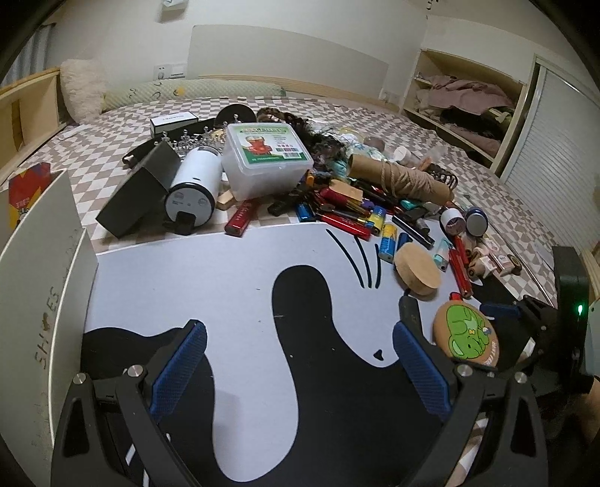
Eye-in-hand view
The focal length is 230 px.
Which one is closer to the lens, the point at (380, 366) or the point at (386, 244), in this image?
Going with the point at (380, 366).
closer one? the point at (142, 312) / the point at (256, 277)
The point at (142, 312) is closer.
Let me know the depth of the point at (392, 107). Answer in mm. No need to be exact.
1262 mm.
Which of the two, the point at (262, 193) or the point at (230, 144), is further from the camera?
The point at (262, 193) is deeper.
